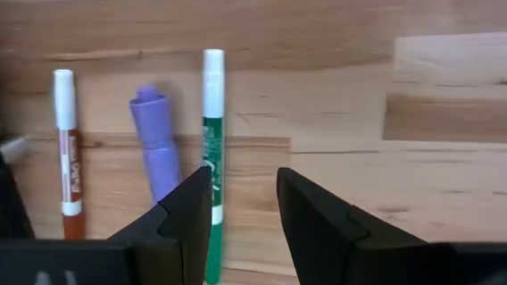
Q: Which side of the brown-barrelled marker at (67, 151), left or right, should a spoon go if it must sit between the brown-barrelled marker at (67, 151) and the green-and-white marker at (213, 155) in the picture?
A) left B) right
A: B
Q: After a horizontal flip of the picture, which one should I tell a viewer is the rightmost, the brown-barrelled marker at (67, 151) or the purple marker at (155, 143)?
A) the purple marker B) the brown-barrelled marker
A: B
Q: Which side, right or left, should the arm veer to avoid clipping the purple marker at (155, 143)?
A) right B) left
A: A
